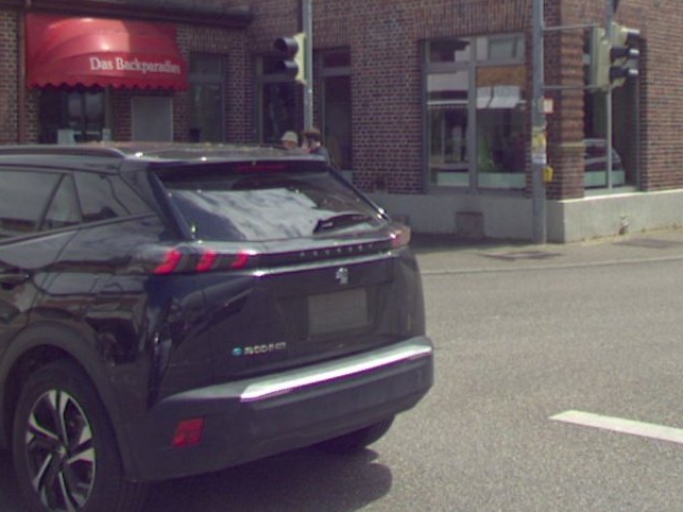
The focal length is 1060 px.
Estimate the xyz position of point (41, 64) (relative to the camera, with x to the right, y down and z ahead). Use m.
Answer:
(-4.71, -2.92, 16.48)

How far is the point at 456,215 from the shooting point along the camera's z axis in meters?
3.90

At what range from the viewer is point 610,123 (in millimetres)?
16734

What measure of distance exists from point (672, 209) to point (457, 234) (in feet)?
50.1

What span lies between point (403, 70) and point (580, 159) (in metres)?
3.36

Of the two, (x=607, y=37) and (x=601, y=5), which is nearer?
(x=607, y=37)

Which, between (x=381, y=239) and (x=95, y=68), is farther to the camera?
(x=95, y=68)

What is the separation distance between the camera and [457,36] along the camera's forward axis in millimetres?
16680

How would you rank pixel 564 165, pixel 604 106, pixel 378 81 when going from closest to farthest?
pixel 564 165 < pixel 604 106 < pixel 378 81

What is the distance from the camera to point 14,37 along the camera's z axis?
16481 mm

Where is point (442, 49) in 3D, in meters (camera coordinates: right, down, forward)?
(1.97, -3.89, 20.27)

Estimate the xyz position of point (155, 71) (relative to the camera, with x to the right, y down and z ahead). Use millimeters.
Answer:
(-3061, -2940, 17263)

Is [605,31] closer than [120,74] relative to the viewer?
Yes

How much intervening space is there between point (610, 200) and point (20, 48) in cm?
956

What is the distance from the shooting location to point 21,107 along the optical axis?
16.6m

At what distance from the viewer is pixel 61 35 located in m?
16.6

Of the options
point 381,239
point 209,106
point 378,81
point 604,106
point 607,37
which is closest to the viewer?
point 381,239

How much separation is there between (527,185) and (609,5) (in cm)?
319

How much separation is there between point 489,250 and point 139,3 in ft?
63.5

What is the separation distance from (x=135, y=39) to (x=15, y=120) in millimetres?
2305

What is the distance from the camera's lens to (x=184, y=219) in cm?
384

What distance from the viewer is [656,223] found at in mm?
17726

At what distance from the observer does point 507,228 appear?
4145 millimetres
